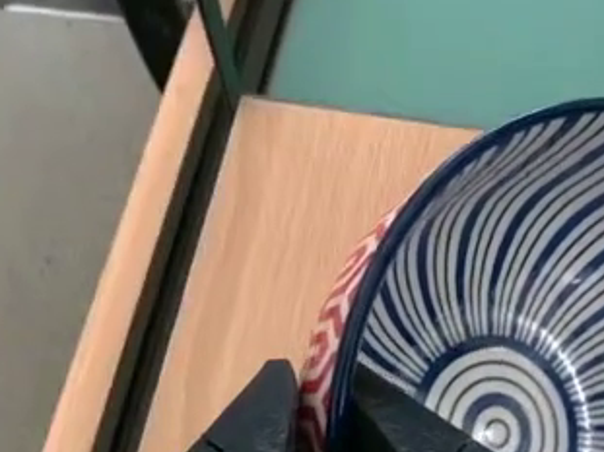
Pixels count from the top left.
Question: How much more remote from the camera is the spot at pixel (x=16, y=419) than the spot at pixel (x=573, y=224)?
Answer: Around 90.5 cm deeper.

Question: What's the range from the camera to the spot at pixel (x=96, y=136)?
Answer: 128.3 cm or so.

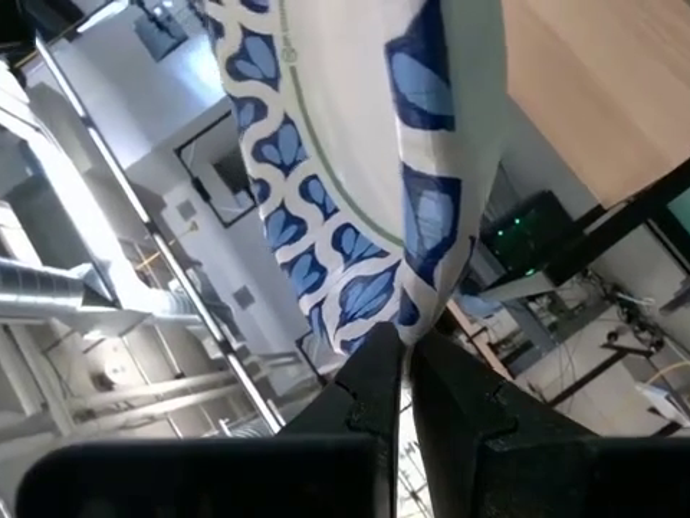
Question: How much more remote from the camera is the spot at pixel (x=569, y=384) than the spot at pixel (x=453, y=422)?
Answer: Around 295.1 cm deeper.

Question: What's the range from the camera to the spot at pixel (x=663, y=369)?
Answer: 260.3 cm or so.

